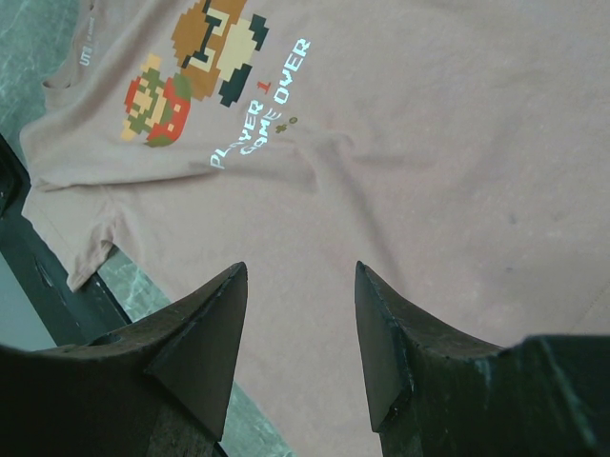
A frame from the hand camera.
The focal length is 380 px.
Q: From the camera's view, which side of the sleeve @ (72,219), right or left, is farther from the gripper?
A: Left.
Q: Would the centre of the photo get closer to the sleeve @ (72,219) if the sleeve @ (72,219) were nudged slightly leftward?
A: No.
